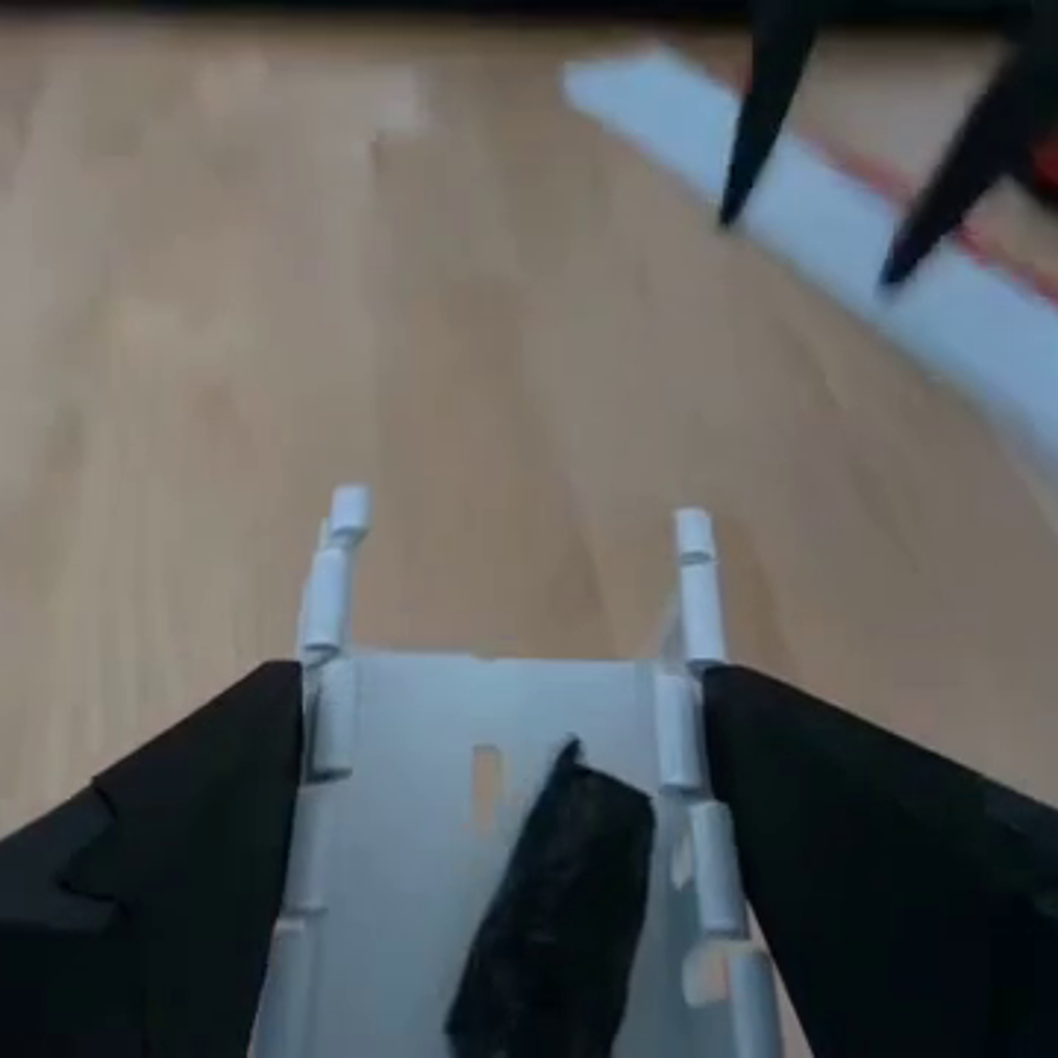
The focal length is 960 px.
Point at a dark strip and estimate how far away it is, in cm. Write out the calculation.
Position in the image: (548, 886)
Opposite edges: (497, 893), (639, 940)
Size in the image = sqrt((639 - 497)**2 + (940 - 893)**2) = 150 px
Real size ~ 1.5 cm
Distance = focal length * real size / size in the image = 960 * 1.5 / 150 = 9.6 cm
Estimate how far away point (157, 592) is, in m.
0.222
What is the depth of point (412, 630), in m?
0.220
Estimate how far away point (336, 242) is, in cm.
31.5
